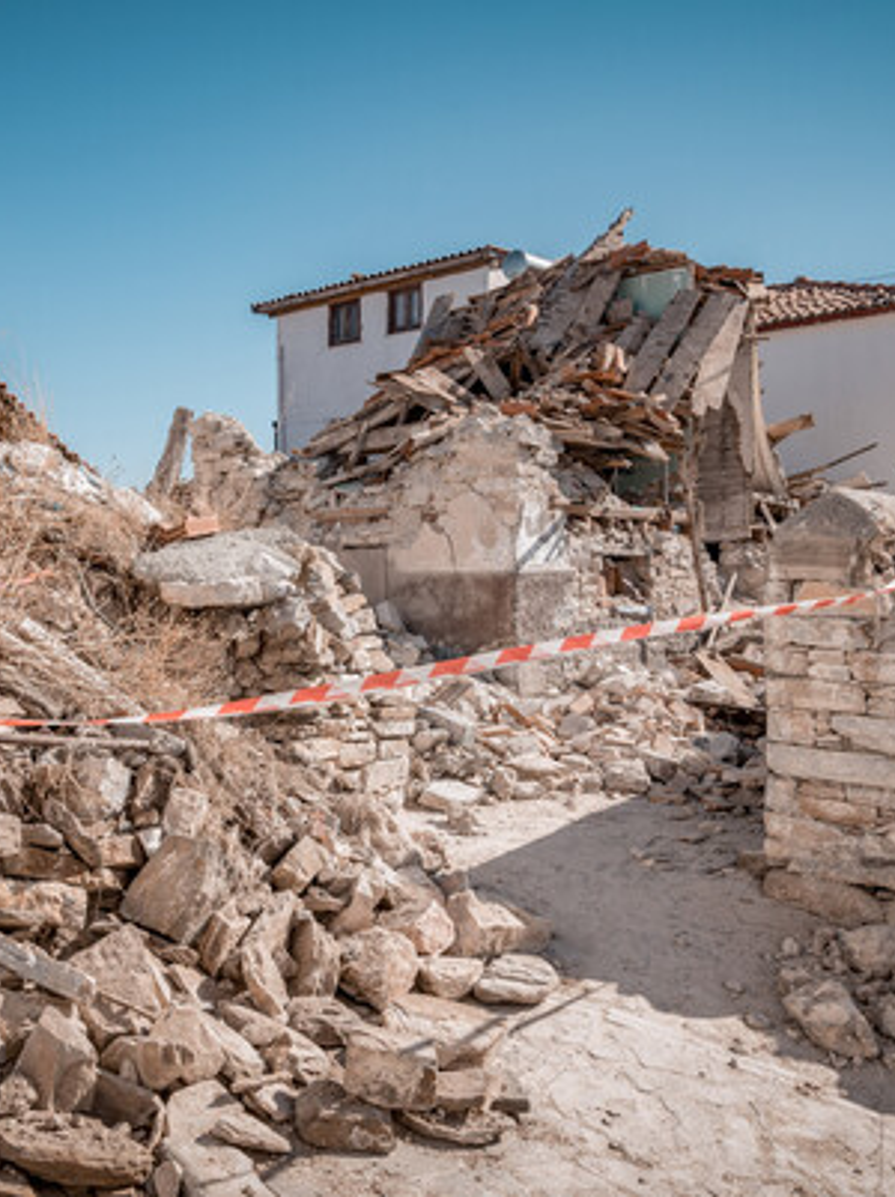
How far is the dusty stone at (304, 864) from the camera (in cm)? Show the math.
Edges: (318, 841), (278, 891)
Actual size ~ 28.8 cm
Apparent size = sqrt((318 - 278)**2 + (891 - 841)**2) = 64 px
Focal length ~ 970 px
Depth = focal length * actual size / apparent size = 970 * 28.8 / 64 = 436.5 cm
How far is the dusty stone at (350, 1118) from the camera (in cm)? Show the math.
Edges: (292, 1119), (391, 1120)
Actual size ~ 32.0 cm
Apparent size = sqrt((391 - 292)**2 + (1120 - 1119)**2) = 99 px
Depth = focal length * actual size / apparent size = 970 * 32.0 / 99 = 313.5 cm
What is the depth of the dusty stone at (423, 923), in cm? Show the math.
Edges: (382, 923), (454, 923)
Actual size ~ 33.3 cm
Apparent size = 454 - 382 = 72 px
Depth = focal length * actual size / apparent size = 970 * 33.3 / 72 = 448.6 cm
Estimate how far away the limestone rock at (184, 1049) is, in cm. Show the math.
Edges: (134, 1054), (225, 1054)
Actual size ~ 30.6 cm
Apparent size = 225 - 134 = 91 px
Depth = focal length * actual size / apparent size = 970 * 30.6 / 91 = 326.2 cm
